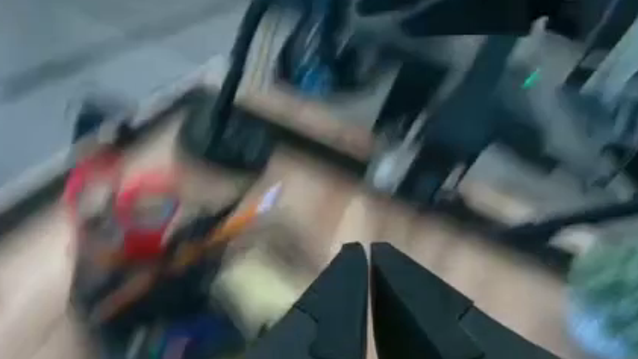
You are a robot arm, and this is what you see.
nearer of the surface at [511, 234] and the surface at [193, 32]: the surface at [511, 234]
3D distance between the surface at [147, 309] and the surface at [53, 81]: 85.3 in
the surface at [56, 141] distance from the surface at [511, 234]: 68.8 in
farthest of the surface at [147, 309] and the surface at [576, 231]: the surface at [576, 231]
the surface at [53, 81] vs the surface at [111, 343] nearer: the surface at [111, 343]
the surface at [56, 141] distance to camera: 75.4 in
